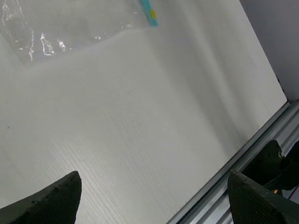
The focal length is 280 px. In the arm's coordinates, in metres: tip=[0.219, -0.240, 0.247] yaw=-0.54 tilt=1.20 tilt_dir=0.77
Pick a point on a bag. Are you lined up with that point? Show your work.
Bag: pixel (61, 13)
Where the gripper would land if lowered vertically: (45, 192)
Error right in the image ≈ 0.001 m
Error up in the image ≈ 0.250 m
Image right, in the arm's axes = (cos(yaw), sin(yaw)) = (cos(-0.54), sin(-0.54)) = (0.858, -0.514)
Image up, in the arm's axes = (-sin(yaw), cos(yaw)) = (0.514, 0.858)
Move = error right × image right + error up × image up = 0.001 × (0.858, -0.514) + 0.250 × (0.514, 0.858) = (0.129, 0.214) m
Target = tip + move = (0.219, -0.240) + (0.129, 0.214) = (0.348, -0.026) m
Length of the move = √(0.129² + 0.214²) = 0.250 m
Lined up (within 0.02 m)? 0.250 ≥ 0.02, so no
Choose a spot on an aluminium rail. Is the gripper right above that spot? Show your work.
Aluminium rail: pixel (211, 219)
Where the gripper would land if lowered vertically: (45, 192)
Error right in the image ≈ 0.285 m
Error up in the image ≈ -0.041 m
Image right, in the arm's axes = (cos(yaw), sin(yaw)) = (cos(-0.54), sin(-0.54)) = (0.858, -0.514)
Image up, in the arm's axes = (-sin(yaw), cos(yaw)) = (0.514, 0.858)
Move = error right × image right + error up × image up = 0.285 × (0.858, -0.514) + (-0.041) × (0.514, 0.858) = (0.223, -0.182) m
Target = tip + move = (0.219, -0.240) + (0.223, -0.182) = (0.442, -0.422) m
Length of the move = √(0.223² + (-0.182)²) = 0.288 m
Lined up (within 0.02 m)? 0.288 ≥ 0.02, so no
